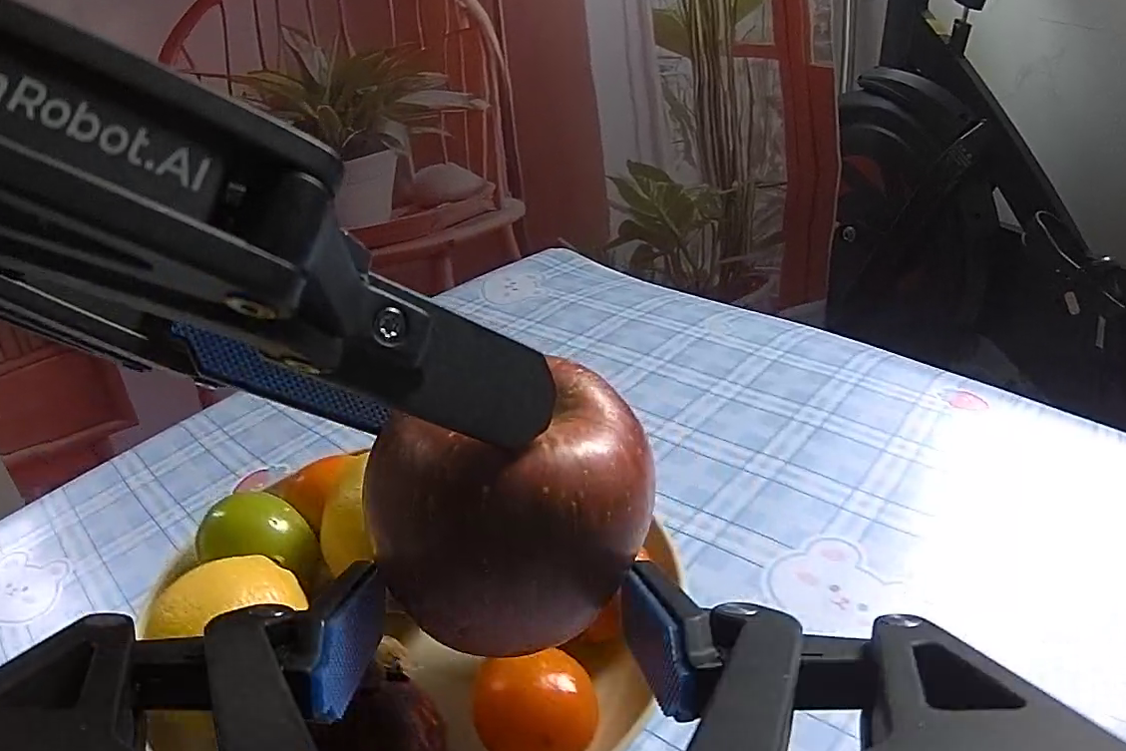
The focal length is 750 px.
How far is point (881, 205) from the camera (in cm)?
102.2
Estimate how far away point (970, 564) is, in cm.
24.3
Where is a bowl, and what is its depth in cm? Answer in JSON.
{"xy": [180, 734], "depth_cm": 17.9}
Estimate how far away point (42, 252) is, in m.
0.075
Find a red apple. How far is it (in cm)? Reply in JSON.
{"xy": [506, 554], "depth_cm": 11.9}
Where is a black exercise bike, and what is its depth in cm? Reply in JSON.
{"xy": [943, 283], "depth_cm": 96.6}
